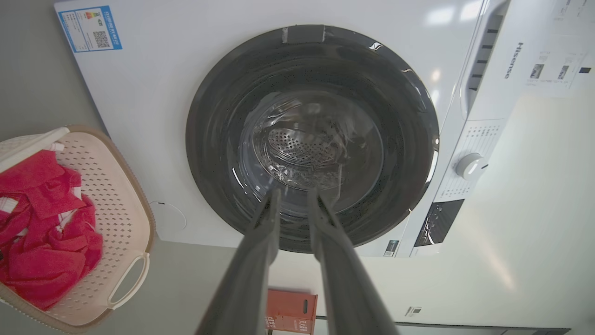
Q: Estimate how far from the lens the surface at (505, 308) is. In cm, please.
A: 106.7 centimeters.
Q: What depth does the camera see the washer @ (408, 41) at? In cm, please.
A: 40.9 centimeters.
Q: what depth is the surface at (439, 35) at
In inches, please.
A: 15.9 inches.
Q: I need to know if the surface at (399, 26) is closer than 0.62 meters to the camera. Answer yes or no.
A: Yes.
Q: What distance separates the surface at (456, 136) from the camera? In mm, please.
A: 508 millimeters.
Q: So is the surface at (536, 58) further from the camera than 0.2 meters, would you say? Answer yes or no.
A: Yes.
